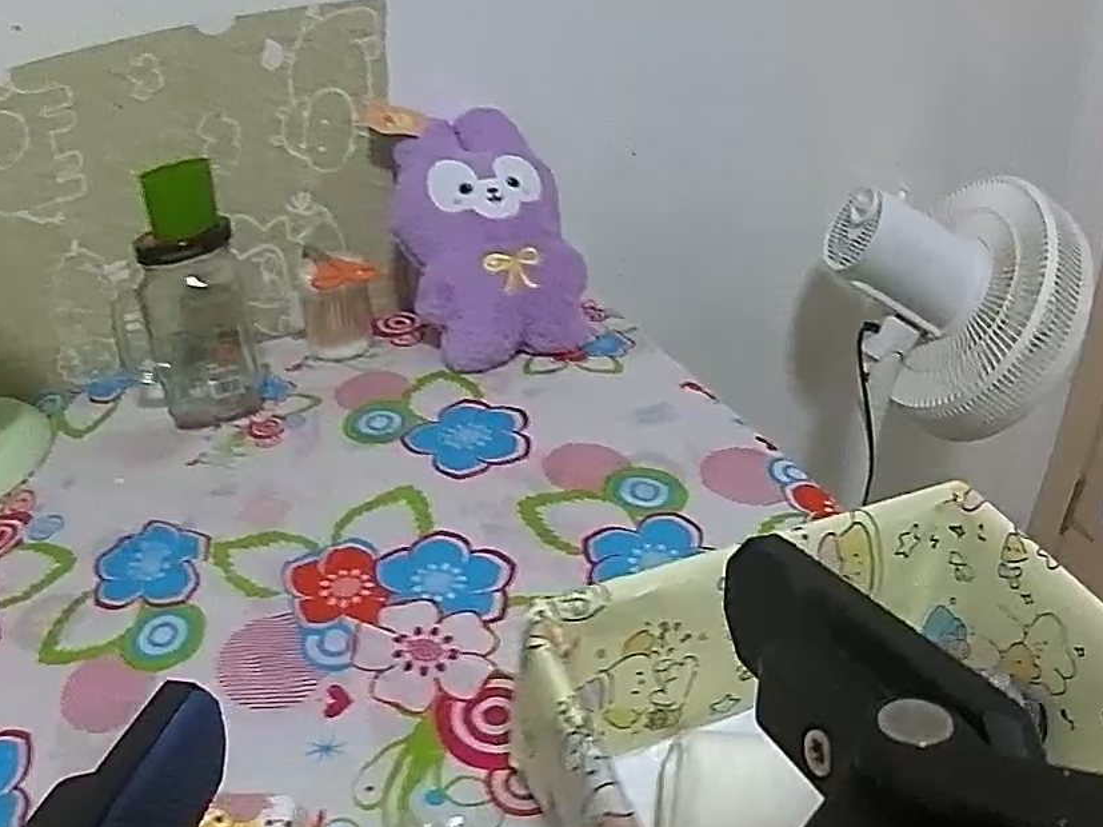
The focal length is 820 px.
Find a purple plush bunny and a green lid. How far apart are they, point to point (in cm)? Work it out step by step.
Purple plush bunny: pixel (503, 284), depth ≈ 59.9 cm
Green lid: pixel (178, 194), depth ≈ 49.1 cm
Difference across the image ≈ 22.0 cm
Depth difference = 59.9 − 49.1 = 10.8 cm
Total distance = √(difference across the image² + depth difference²) = √(22.0² + 10.8²) = 24.5 cm
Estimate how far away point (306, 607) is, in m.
0.41
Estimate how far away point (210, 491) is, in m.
0.50
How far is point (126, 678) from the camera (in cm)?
36.2
